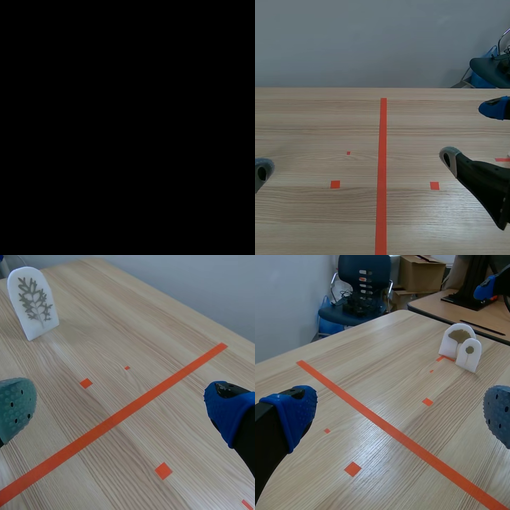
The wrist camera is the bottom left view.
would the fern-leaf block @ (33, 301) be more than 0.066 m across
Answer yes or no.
Yes

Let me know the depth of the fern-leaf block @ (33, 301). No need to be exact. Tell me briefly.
Measured from the camera, the fern-leaf block @ (33, 301) is 0.45 m away.

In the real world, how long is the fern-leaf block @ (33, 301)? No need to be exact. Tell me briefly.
The overall length of the fern-leaf block @ (33, 301) works out to 0.14 m.

